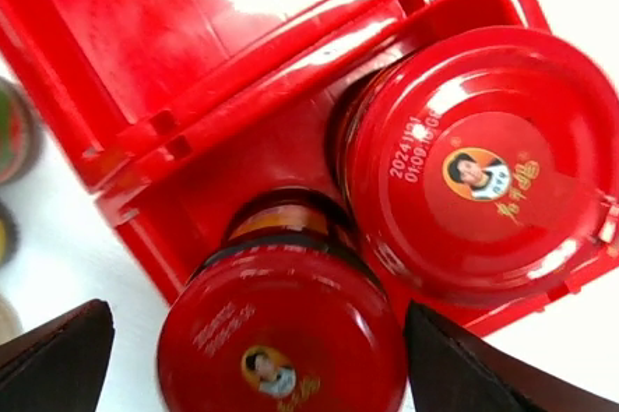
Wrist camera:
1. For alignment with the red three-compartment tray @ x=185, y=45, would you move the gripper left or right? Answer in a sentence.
The red three-compartment tray is positioned to the gripper's left.
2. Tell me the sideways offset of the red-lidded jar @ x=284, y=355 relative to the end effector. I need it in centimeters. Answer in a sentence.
Measured sideways from the fingers, the position of the red-lidded jar @ x=284, y=355 is 0.8 cm right.
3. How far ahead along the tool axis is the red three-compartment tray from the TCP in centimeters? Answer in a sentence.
The fingertips would draw even with the red three-compartment tray after a forward move of 15.2 cm.
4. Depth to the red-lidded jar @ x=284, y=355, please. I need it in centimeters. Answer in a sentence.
The depth of the red-lidded jar @ x=284, y=355 is 13.9 cm.
